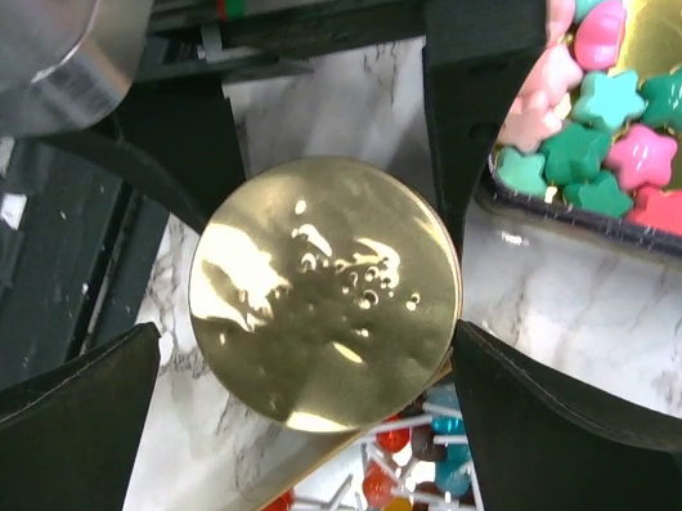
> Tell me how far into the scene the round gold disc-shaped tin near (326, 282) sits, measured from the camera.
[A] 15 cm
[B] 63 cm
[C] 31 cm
A
